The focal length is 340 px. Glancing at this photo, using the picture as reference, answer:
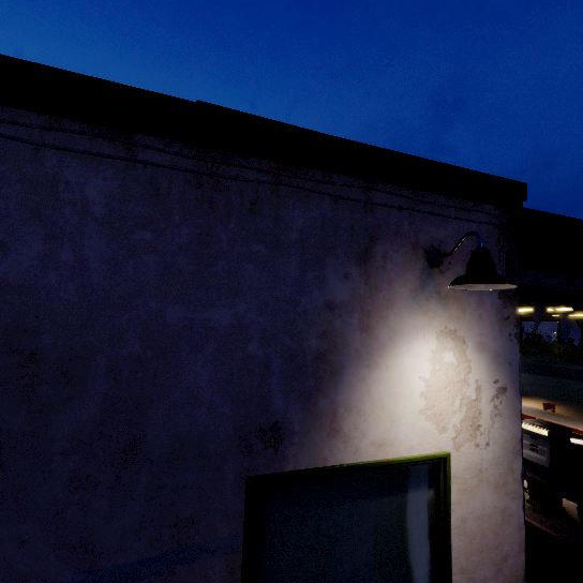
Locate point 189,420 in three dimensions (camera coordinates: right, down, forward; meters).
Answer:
(-0.66, 0.84, 2.28)

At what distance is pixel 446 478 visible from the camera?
2841 mm

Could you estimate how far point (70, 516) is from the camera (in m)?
2.05

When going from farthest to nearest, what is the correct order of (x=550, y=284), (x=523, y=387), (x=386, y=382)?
1. (x=523, y=387)
2. (x=550, y=284)
3. (x=386, y=382)

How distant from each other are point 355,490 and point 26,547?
6.79ft

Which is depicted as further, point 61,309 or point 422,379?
point 422,379

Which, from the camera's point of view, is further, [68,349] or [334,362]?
[334,362]

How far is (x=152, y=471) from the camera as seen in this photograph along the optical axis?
2.20 metres

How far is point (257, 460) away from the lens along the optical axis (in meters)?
2.40

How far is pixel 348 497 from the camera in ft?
8.67

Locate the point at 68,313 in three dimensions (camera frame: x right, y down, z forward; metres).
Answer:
(-1.33, 0.13, 2.12)

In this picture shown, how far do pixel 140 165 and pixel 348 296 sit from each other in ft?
5.68

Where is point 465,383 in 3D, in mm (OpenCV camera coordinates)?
(1561, 816, 3001)

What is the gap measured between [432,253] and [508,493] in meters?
2.30

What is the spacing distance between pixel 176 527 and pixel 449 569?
224 cm

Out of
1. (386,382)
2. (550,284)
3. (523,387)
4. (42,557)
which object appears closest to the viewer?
(42,557)

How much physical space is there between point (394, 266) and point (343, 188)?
2.56 ft

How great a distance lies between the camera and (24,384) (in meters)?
2.03

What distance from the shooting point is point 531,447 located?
6554mm

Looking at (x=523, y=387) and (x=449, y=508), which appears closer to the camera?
(x=449, y=508)

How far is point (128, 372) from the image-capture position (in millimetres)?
2193

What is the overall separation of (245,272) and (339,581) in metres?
2.39

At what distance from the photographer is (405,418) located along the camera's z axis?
2.78 meters
